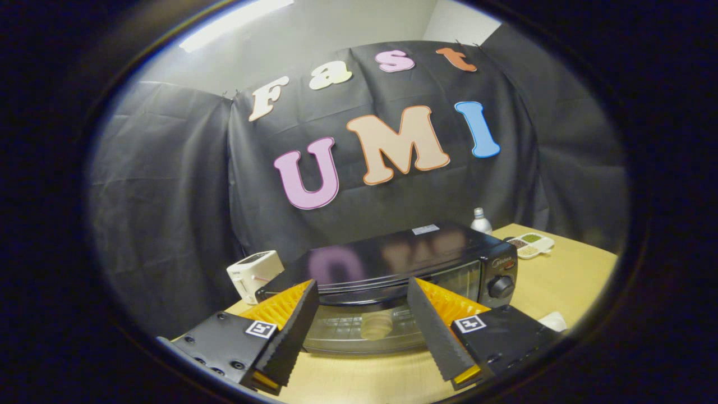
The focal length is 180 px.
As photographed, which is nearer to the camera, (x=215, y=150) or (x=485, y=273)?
(x=485, y=273)

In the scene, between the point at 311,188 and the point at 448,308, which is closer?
the point at 448,308

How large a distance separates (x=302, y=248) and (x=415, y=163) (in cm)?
63.3

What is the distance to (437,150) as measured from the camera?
64.4 cm

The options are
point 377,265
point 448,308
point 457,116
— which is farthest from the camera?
point 457,116

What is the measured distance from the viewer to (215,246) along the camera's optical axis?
0.692 metres

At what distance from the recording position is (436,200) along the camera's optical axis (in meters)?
0.671

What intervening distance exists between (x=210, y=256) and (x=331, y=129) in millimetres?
911

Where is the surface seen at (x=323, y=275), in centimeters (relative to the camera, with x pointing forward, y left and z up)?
(22.8, 5.4, -10.1)

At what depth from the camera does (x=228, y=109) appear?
80.2 cm

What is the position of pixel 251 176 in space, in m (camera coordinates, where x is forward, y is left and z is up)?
(0.788, 0.562, 0.189)

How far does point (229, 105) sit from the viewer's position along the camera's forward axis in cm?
81.1

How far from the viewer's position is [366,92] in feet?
2.157

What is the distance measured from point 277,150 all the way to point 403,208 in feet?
2.106

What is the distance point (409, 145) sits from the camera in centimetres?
65.2

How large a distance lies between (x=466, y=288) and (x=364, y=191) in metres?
0.574

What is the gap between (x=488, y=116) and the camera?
23.17 inches

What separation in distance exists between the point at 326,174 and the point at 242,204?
504 millimetres

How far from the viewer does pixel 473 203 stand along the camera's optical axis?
655 millimetres

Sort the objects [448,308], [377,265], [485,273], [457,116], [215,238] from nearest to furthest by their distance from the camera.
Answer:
[448,308] < [485,273] < [377,265] < [457,116] < [215,238]

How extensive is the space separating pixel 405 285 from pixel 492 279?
113 millimetres

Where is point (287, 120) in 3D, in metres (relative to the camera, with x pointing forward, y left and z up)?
(0.737, 0.367, 0.490)

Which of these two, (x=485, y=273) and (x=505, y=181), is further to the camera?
(x=505, y=181)
